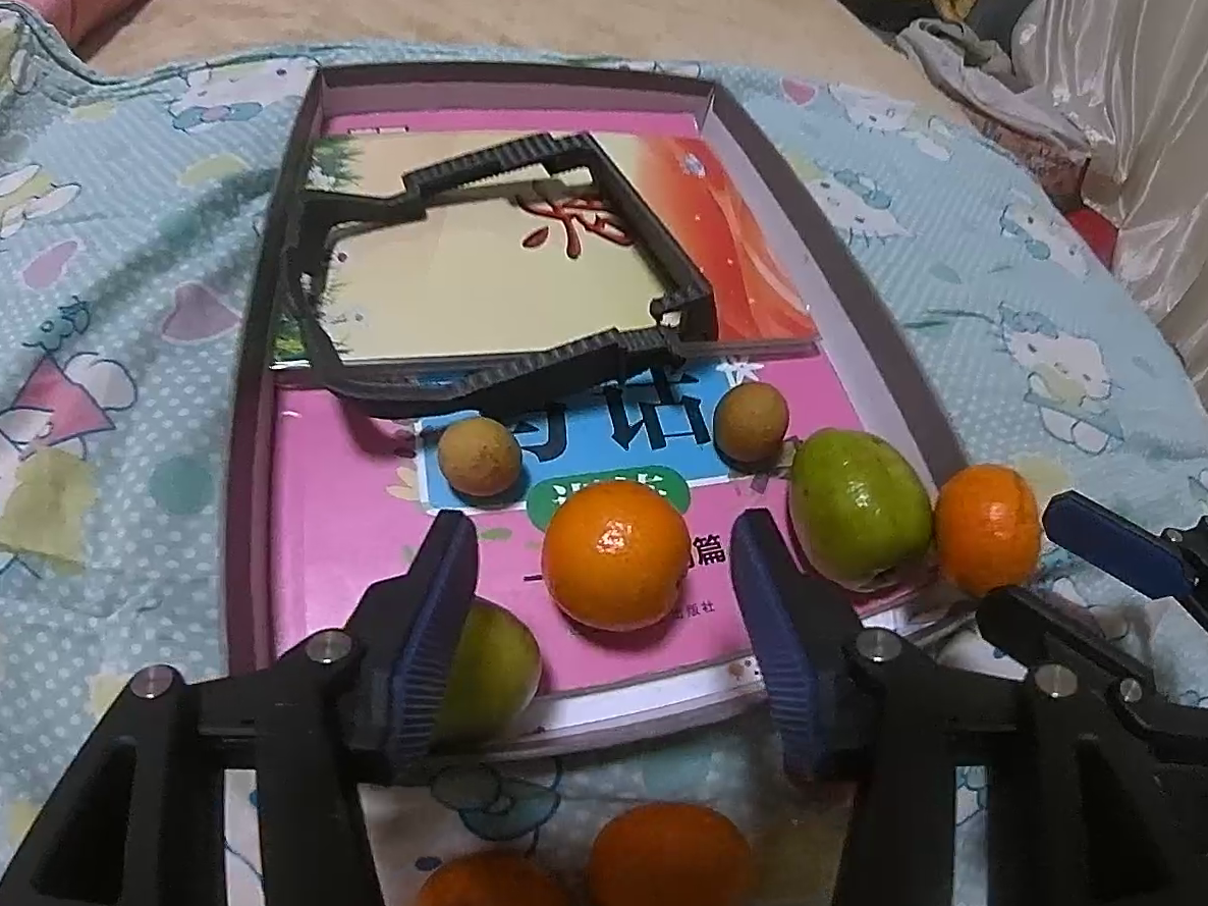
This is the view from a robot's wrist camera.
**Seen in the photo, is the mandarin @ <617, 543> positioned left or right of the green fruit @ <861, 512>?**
left

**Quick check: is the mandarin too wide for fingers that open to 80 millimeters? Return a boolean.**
false

